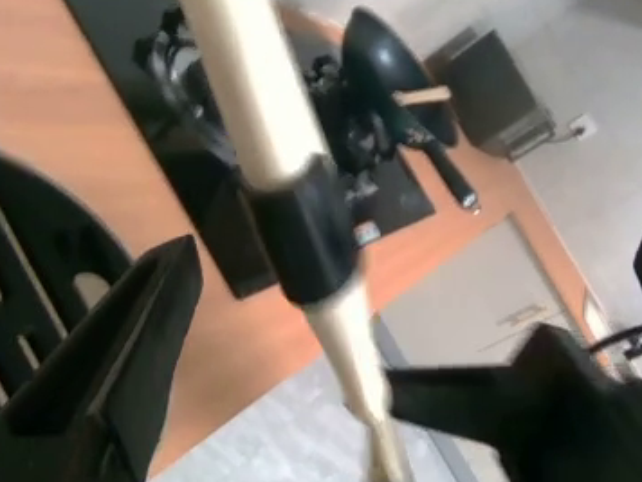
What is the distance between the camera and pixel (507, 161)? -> 2.03 metres or so.
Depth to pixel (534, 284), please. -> Approximately 1.94 metres.
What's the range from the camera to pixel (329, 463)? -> Its depth is about 2.08 metres.
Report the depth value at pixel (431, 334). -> About 1.97 metres.
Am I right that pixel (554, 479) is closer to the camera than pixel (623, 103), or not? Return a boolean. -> true
